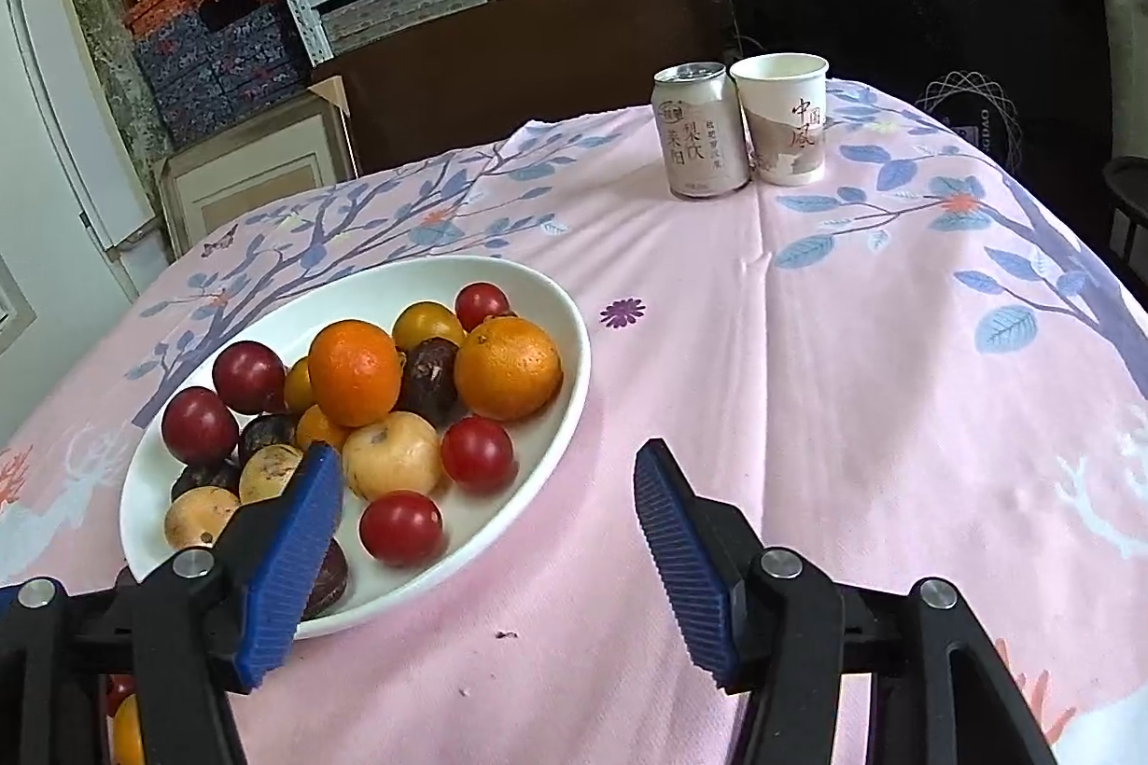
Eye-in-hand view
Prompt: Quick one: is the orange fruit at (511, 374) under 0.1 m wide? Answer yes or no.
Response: yes

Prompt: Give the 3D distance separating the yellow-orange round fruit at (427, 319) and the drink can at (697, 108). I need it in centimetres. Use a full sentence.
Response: The distance of the yellow-orange round fruit at (427, 319) from the drink can at (697, 108) is about 23.4 cm.

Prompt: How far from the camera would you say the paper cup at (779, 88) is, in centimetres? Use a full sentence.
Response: The paper cup at (779, 88) is at a depth of 32.6 cm.

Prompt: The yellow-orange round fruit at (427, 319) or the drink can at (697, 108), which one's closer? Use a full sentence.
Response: Of the two, the drink can at (697, 108) and the yellow-orange round fruit at (427, 319), the one nearest the camera is the yellow-orange round fruit.

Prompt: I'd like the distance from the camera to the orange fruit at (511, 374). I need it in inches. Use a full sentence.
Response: Along the camera's viewing axis, the orange fruit at (511, 374) is 9.5 in out.

